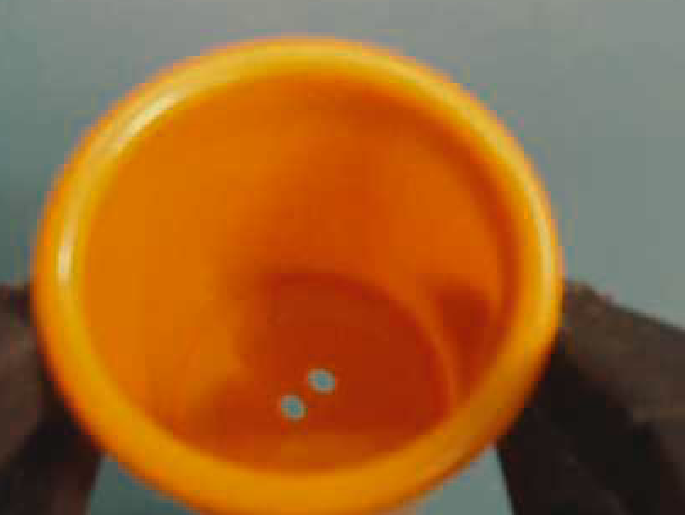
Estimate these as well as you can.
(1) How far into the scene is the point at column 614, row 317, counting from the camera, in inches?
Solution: 4.4
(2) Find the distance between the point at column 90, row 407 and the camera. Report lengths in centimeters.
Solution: 10.3
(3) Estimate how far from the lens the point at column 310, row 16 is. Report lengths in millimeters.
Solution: 231
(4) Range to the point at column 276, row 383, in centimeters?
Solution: 16.3
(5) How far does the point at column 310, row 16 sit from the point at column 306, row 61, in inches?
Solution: 4.5
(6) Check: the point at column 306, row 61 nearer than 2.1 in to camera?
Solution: no
